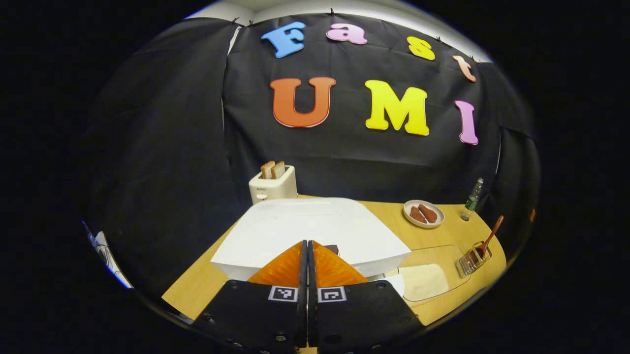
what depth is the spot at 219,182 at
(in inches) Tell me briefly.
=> The spot at 219,182 is at a depth of 27.5 inches.
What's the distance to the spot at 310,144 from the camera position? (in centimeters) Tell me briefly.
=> The camera is separated from the spot at 310,144 by 67.9 centimeters.
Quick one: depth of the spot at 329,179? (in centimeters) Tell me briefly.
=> The camera is separated from the spot at 329,179 by 72.9 centimeters.
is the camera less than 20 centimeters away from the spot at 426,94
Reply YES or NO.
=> NO.
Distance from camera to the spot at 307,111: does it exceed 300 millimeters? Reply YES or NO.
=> YES.
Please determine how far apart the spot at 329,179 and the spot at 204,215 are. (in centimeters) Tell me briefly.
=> From the spot at 329,179 to the spot at 204,215 it is 66.5 centimeters.
